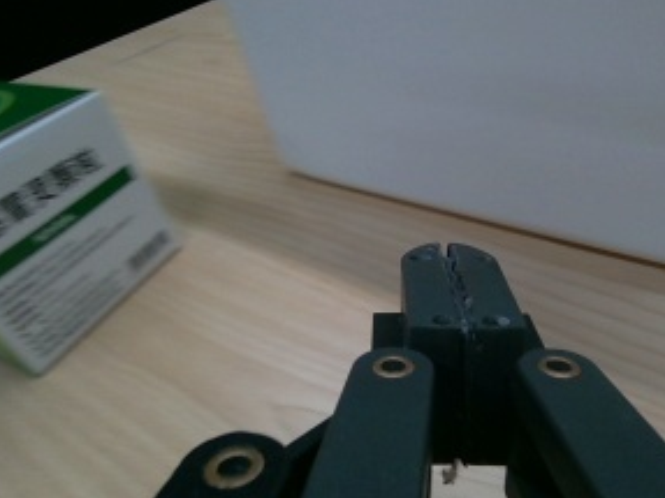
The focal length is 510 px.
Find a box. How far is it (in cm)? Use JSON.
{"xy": [24, 225], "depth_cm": 16.4}
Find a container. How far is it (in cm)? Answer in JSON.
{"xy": [561, 110], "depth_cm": 16.2}
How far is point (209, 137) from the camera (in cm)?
31.3
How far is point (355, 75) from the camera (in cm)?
19.6
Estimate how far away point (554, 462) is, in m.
0.06
